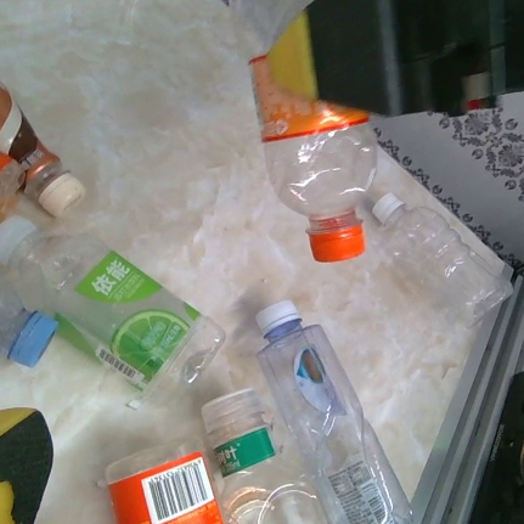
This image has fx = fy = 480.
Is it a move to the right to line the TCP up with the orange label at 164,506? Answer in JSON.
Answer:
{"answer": false}
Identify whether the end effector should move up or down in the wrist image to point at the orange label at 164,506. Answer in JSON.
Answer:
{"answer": "down"}
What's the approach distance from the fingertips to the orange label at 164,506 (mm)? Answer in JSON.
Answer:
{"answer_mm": 98}
